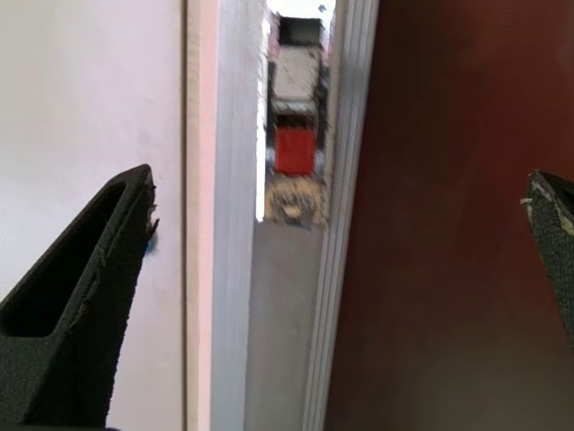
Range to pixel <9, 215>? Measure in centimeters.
58.8 cm
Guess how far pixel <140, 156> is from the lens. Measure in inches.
20.1 in
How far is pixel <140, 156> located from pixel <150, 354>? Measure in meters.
0.240 m
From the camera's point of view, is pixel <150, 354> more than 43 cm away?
yes
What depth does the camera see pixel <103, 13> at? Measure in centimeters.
46.3 cm
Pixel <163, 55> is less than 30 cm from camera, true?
no
